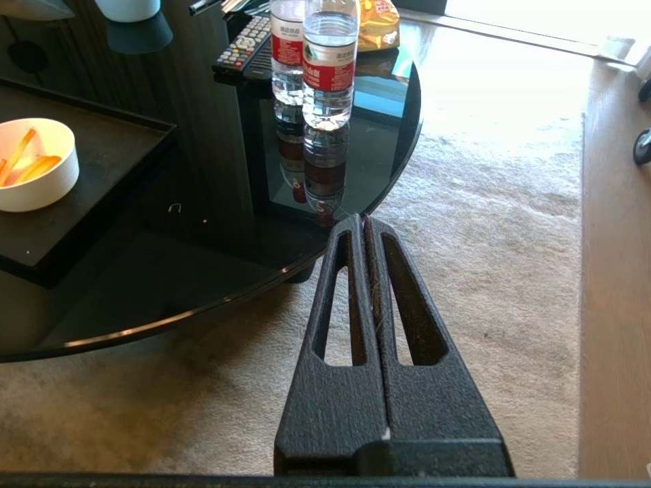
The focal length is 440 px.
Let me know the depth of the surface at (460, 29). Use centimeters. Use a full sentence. The camera sees the surface at (460, 29) at a depth of 176.4cm.
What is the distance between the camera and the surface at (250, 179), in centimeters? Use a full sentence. The surface at (250, 179) has a depth from the camera of 51.5cm.
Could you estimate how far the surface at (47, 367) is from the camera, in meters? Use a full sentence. Looking through the camera, the surface at (47, 367) is about 0.810m away.
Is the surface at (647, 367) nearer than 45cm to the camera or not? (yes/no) no
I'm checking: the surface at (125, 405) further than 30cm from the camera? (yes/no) yes
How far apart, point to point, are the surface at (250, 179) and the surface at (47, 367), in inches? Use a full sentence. The vector from the surface at (250, 179) to the surface at (47, 367) has a length of 23.9in.
